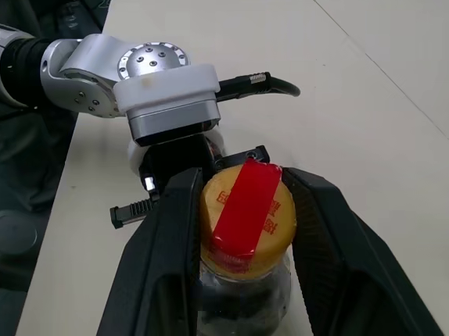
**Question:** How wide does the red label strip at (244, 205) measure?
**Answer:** about 0.011 m

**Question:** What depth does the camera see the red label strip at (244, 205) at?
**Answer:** about 0.079 m

